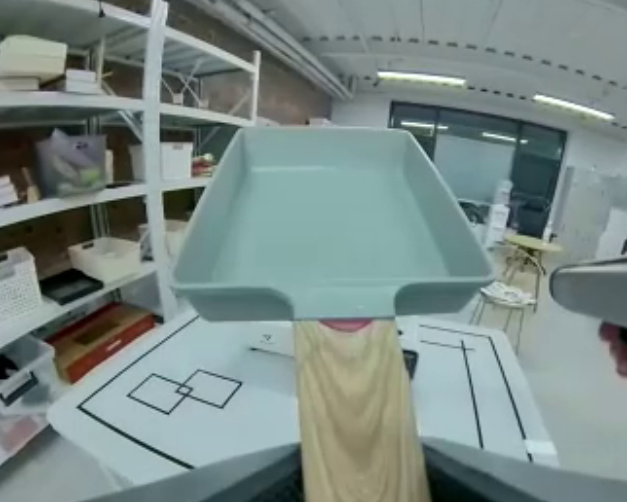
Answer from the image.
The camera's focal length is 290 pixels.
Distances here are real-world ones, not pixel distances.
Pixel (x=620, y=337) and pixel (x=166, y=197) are 2.71 m apart.
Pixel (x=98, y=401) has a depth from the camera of 0.40 m.
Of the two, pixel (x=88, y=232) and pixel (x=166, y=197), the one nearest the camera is pixel (x=88, y=232).
